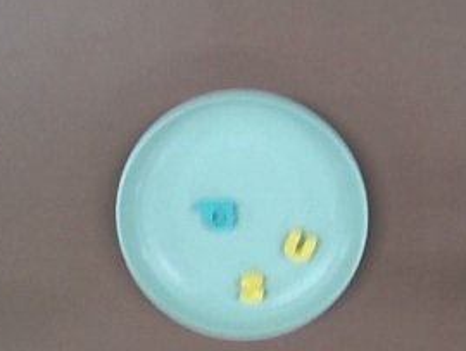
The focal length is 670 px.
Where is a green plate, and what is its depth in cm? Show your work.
Position in the image: (256, 151)
Opposite edges: (116, 215), (366, 215)
Apparent size = 366 - 116 = 250 px
Real size ≈ 19.9 cm
Distance from the camera = focal length * real size / apparent size = 670 * 19.9 / 250 = 53.3 cm
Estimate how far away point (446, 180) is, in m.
0.544
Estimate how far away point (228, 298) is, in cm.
56.1
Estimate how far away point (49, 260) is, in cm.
56.8
